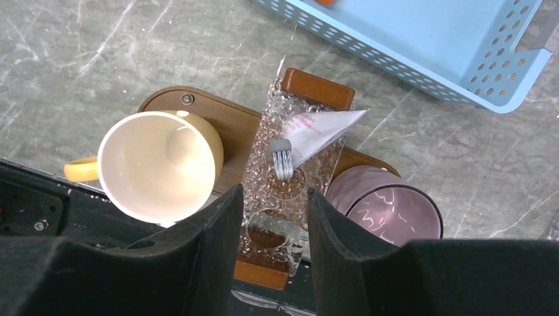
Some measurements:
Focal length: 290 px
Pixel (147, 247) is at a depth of 7.0 cm.
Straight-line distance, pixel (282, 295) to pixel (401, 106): 27.7 cm.
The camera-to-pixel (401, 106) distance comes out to 33.3 cm.
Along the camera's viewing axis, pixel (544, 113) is 34.6 cm out.
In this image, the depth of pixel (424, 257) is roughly 3.2 cm.
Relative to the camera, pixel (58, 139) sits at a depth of 31.6 cm.
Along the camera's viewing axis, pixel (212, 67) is 31.2 cm out.
